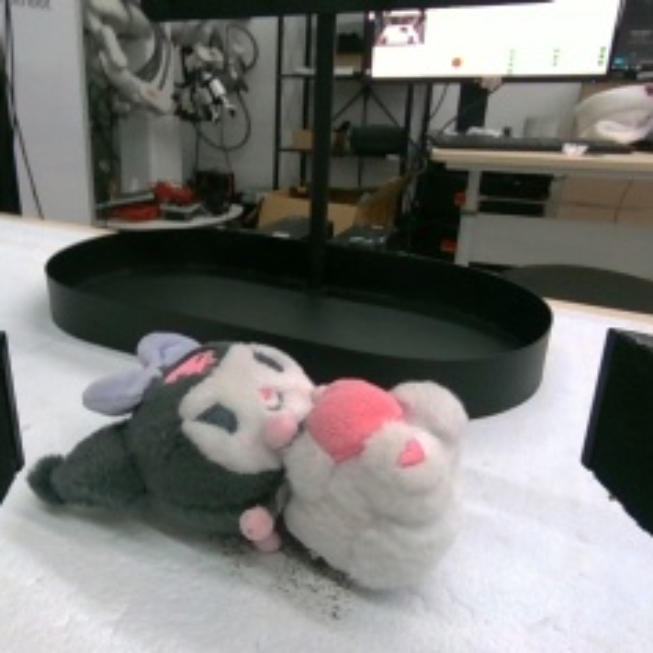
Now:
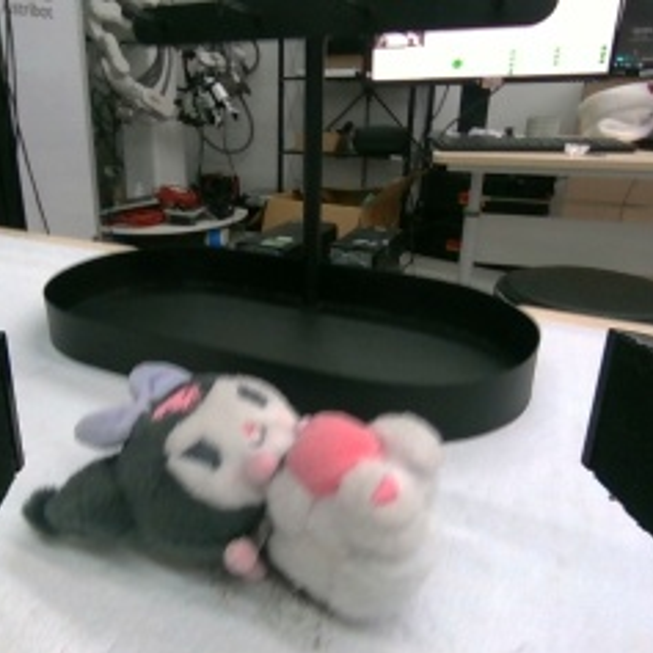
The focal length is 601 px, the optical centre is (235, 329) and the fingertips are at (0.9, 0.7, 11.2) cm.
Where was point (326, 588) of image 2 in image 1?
[346, 556]
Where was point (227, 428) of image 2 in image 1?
[244, 392]
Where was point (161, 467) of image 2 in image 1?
[175, 430]
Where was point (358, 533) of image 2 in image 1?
[382, 497]
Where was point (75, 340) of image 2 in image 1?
[77, 318]
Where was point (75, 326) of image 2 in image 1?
[78, 302]
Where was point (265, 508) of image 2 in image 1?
[284, 473]
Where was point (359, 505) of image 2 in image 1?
[384, 467]
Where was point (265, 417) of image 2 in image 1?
[283, 382]
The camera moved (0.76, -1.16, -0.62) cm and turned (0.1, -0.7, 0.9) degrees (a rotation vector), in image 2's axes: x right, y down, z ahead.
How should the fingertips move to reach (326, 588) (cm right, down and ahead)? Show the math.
In image 1: (346, 556)
Lens distortion: small
Corrected for the turn = (346, 556) rotated by (-0.1, 0.7, -0.9) degrees = (357, 556)
Shift in y = 556 − 588 = -32 px
Pixels from centre = 556 − 329 = 227 px
Depth = (focal length × move down − pixels from centre × move ahead) / shift = (601 × (-1.16) − 227 × (-0.62)) / (-32) = (-697.16 − (-140.74)) / (-32) = -556.42 / (-32) = 17.4 cm
Right of the camera = (x − centre x) × depth / focal length = (326 − 235) × 17.4 / 601 = 2.6 cm
Down from the camera = (y − centre y) × depth / focal length = (588 − 329) × 17.4 / 601 = 7.5 cm
From the fingertips = (right, down, depth) − fingertips = (2.6, 7.5, 17.4) − (0.9, 0.7, 11.2) = (1.7, 6.8, 6.2) cm
Between the fingers? no
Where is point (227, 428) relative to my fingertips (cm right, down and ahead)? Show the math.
In image 1: (244, 392)
Lens distortion: small
Corrected for the turn = (244, 392) rotated by (-0.1, 0.7, -0.9) degrees = (252, 393)
Shift in y = 393 − 428 = -35 px
Pixels from centre = 393 − 329 = 64 px
Depth = (focal length × move down − pixels from centre × move ahead) / shift = (601 × (-1.16) − 64 × (-0.62)) / (-35) = (-697.16 − (-39.68)) / (-35) = -657.48 / (-35) = 18.8 cm
Right of the camera = (x − centre x) × depth / focal length = (227 − 235) × 18.8 / 601 = -0.3 cm
Down from the camera = (y − centre y) × depth / focal length = (428 − 329) × 18.8 / 601 = 3.1 cm
From the fingertips = (right, down, depth) − fingertips = (-0.3, 3.1, 18.8) − (0.9, 0.7, 11.2) = (-1.2, 2.4, 7.6) cm
Between the fingers? no
